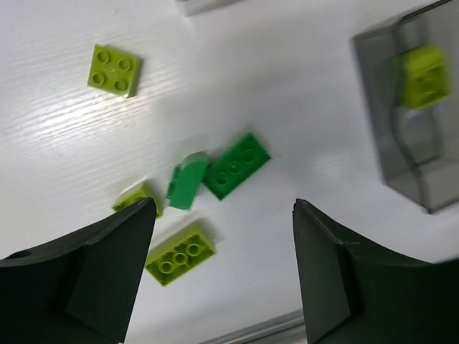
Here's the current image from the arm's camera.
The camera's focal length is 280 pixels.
Find the true width of the lime square.
Answer:
About 3.6 cm
Based on this photo, what's the distance between the lime square at x=113, y=70 and the lime bar at x=181, y=253?
Answer:
About 16.8 cm
Find the distance between the lime square and the camera.
Answer:
About 21.2 cm
